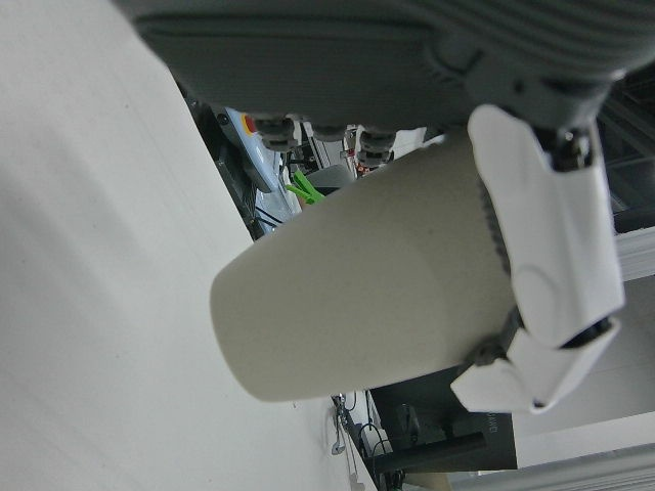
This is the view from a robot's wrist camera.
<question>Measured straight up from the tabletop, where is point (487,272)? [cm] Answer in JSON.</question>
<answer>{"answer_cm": 21.7}</answer>
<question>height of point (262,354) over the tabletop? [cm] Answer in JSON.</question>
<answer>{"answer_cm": 14.8}</answer>
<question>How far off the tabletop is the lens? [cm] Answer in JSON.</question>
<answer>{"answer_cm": 20.0}</answer>
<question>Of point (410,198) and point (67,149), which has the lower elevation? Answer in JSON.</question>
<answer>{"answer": "point (67,149)"}</answer>
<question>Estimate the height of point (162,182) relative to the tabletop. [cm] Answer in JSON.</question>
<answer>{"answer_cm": 0.0}</answer>
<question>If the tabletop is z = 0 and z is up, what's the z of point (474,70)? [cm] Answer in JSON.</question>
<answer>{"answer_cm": 21.7}</answer>
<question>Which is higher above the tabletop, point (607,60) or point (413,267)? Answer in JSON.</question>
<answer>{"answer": "point (607,60)"}</answer>
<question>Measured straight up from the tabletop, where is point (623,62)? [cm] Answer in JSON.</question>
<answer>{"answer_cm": 23.4}</answer>
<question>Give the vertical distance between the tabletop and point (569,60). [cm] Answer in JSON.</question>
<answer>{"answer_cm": 22.6}</answer>
